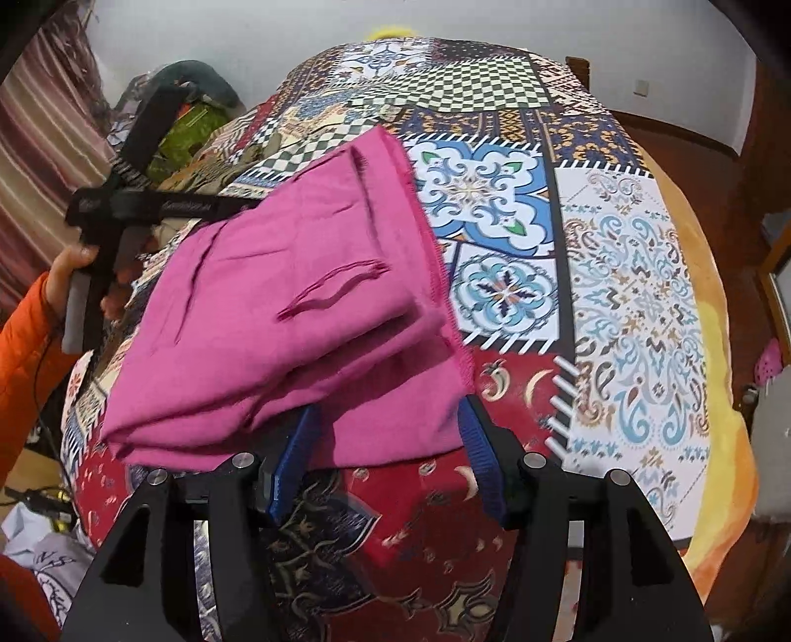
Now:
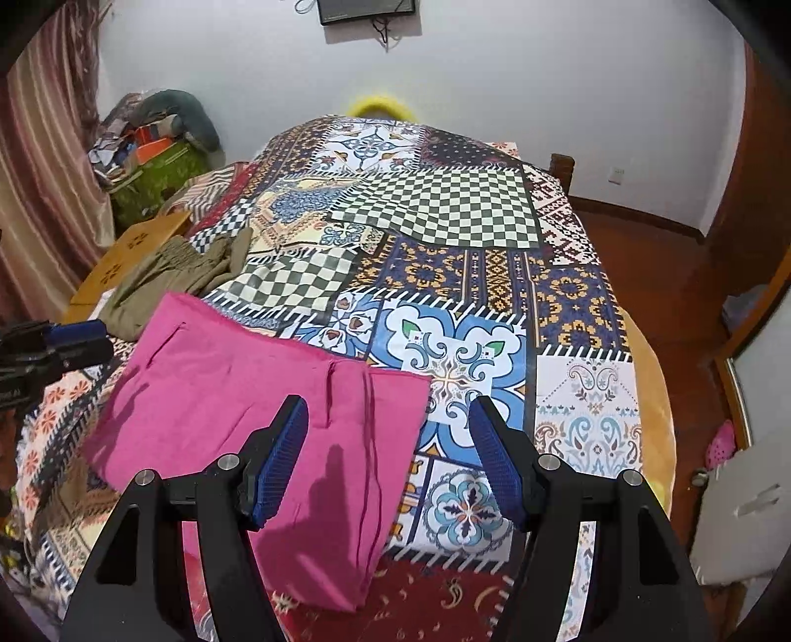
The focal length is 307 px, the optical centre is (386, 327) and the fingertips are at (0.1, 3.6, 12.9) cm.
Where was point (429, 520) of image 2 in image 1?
[462, 296]
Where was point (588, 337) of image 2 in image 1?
[603, 155]
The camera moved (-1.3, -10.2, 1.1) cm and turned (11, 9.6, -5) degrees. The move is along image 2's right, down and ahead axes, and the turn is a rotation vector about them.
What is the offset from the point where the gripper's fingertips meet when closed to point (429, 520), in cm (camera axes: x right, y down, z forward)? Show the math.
In image 1: (462, 296)
Lens distortion: too large to triangulate
Estimated depth ≈ 16.1 cm
Right of the camera ≈ 2.7 cm
Down from the camera ≈ 12.0 cm
From the fingertips = (right, down, depth) - fingertips = (2.7, 12.0, 16.1) - (0.1, 3.6, 12.9) = (2.6, 8.4, 3.2) cm
Between the fingers? no
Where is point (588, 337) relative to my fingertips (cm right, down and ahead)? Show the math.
In image 1: (603, 155)
Lens distortion: too large to triangulate
Estimated depth ≈ 22.7 cm
Right of the camera ≈ 17.8 cm
Down from the camera ≈ 0.9 cm
From the fingertips = (right, down, depth) - fingertips = (17.8, 0.9, 22.7) - (0.1, 3.6, 12.9) = (17.7, -2.7, 9.8) cm
Between the fingers? no
